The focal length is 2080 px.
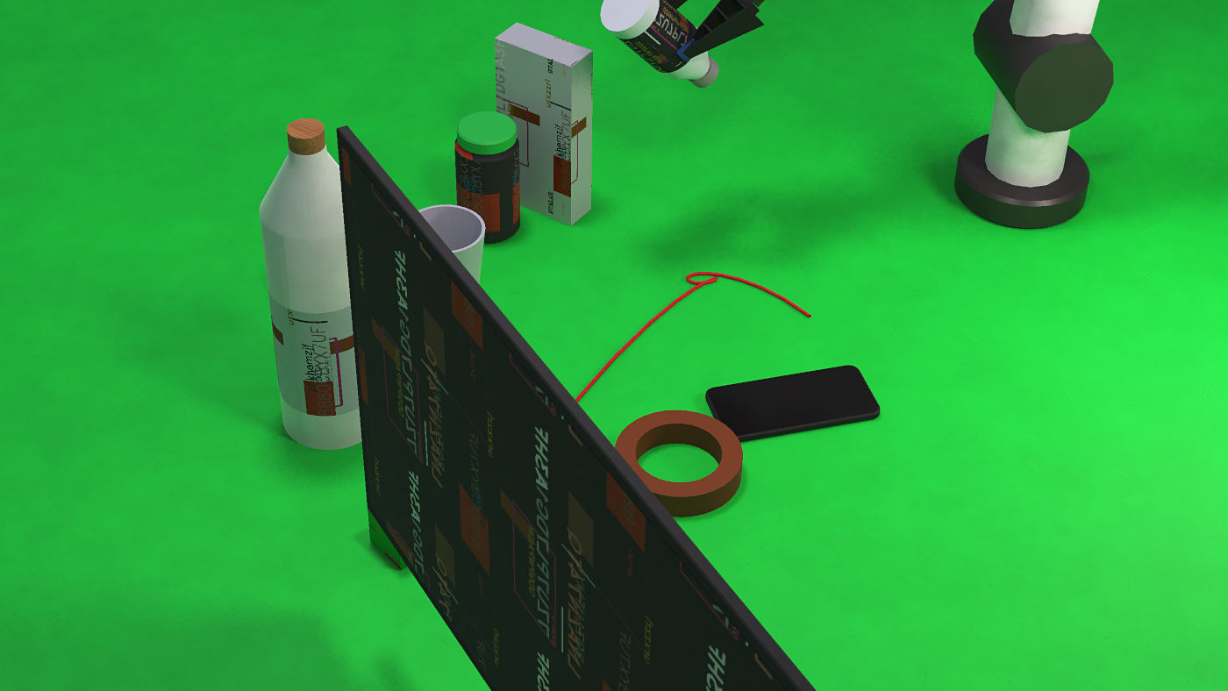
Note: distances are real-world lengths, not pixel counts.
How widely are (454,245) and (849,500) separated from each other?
1.502 feet

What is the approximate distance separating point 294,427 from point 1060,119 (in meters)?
0.806

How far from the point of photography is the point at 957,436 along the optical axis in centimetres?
187.0

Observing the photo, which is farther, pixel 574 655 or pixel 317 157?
pixel 317 157

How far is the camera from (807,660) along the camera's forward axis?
1.660 meters

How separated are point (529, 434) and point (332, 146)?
104.0cm

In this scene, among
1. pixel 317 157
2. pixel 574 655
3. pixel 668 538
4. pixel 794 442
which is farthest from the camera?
pixel 794 442

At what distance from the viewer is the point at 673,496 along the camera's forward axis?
5.802 ft

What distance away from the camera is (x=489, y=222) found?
80.97 inches

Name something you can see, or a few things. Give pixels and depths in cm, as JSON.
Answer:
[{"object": "box", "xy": [548, 118], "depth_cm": 204.0}, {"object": "phone", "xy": [793, 402], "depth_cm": 188.8}]

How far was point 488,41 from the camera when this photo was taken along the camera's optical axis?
93.59 inches

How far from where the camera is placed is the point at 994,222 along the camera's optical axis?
6.948 ft

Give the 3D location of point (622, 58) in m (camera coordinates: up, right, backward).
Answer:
(0.325, 0.009, -2.354)

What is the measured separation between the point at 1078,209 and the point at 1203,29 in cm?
43.2

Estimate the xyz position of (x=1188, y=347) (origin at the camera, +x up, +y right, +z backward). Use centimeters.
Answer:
(-0.2, 54.5, -197.2)

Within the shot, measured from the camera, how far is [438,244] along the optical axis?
1283 mm

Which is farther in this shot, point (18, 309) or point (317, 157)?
point (18, 309)

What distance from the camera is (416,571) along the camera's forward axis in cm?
153.6
